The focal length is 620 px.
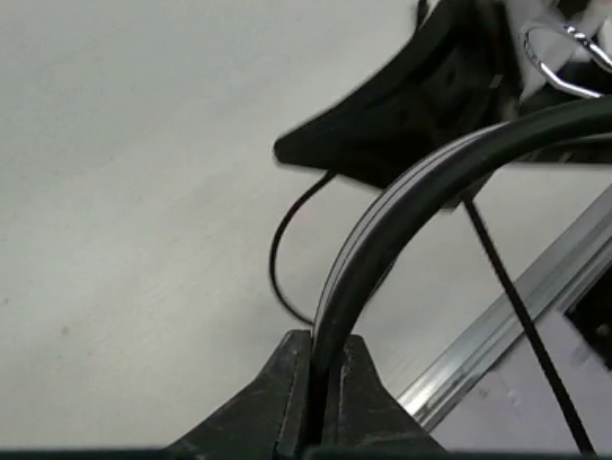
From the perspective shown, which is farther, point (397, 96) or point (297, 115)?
point (297, 115)

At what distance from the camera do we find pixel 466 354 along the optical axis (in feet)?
1.669

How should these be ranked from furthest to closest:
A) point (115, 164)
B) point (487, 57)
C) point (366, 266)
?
point (115, 164), point (487, 57), point (366, 266)

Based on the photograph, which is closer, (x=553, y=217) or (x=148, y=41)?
(x=148, y=41)

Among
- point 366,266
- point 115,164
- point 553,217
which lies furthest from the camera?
point 553,217

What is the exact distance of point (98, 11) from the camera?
0.530 m

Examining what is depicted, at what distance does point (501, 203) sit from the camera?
1.848 feet

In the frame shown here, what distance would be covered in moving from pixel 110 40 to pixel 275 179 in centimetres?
17.5

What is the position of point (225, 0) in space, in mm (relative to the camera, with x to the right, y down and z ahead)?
(-69, -200, 562)

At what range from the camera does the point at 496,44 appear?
0.849 feet

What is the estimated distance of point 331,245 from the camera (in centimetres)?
51.2

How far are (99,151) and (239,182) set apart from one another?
0.357 feet

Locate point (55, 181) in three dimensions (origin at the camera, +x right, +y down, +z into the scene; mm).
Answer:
(-186, -35, 478)

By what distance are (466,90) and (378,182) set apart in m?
0.072

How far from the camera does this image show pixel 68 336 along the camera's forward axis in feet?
1.456

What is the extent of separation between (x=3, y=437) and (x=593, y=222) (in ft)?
1.720

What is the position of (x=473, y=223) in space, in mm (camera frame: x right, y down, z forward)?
(151, -5, 546)

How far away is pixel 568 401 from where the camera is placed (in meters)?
0.515

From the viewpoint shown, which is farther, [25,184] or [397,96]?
[25,184]

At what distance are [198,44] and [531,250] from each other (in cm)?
34.6

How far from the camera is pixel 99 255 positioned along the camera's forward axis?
0.468 metres

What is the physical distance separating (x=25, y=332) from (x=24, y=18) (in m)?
0.251

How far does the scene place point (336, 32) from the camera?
1.898 ft
